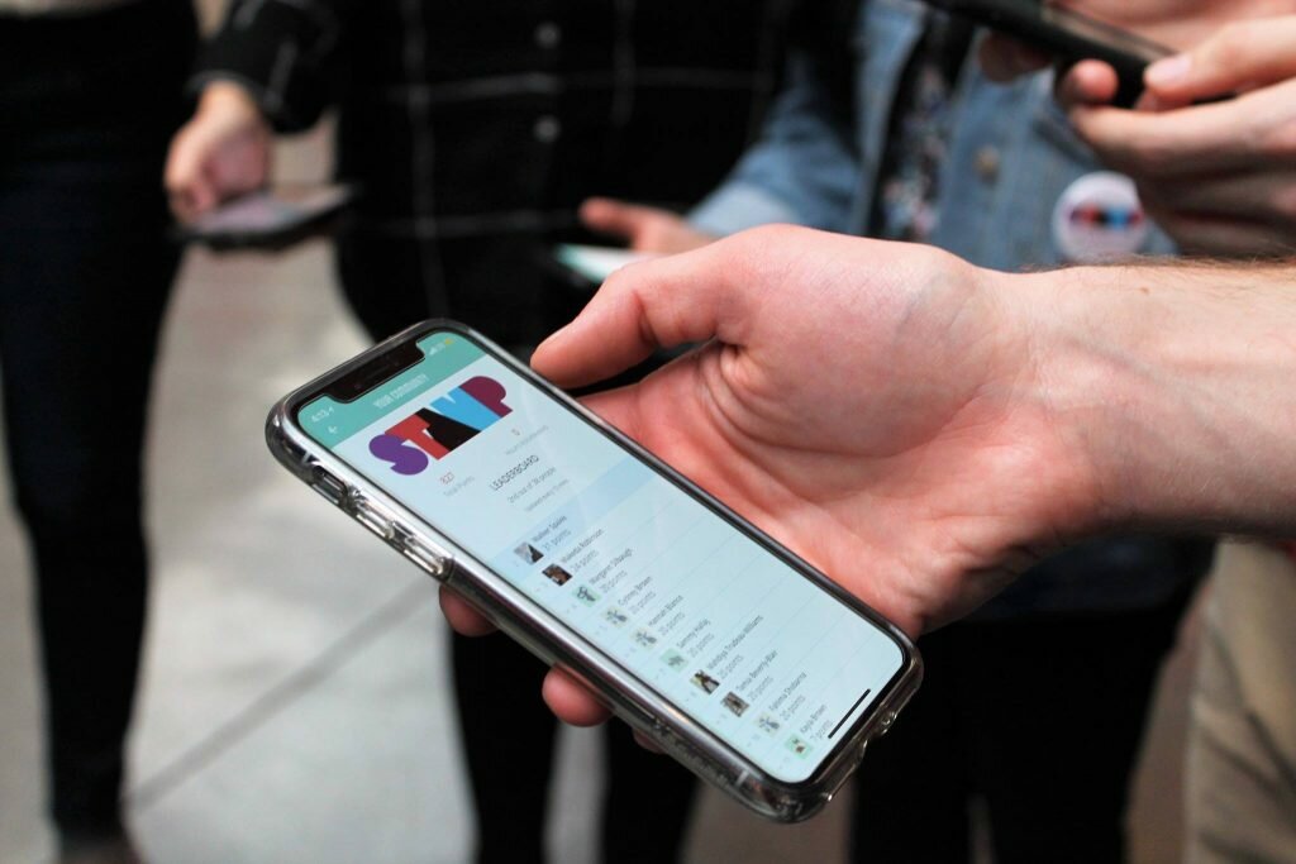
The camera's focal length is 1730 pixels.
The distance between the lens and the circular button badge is 31.6 in.
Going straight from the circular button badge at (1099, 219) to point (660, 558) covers 11.6 in.
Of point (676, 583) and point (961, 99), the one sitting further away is point (961, 99).
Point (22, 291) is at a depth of 39.3 in.
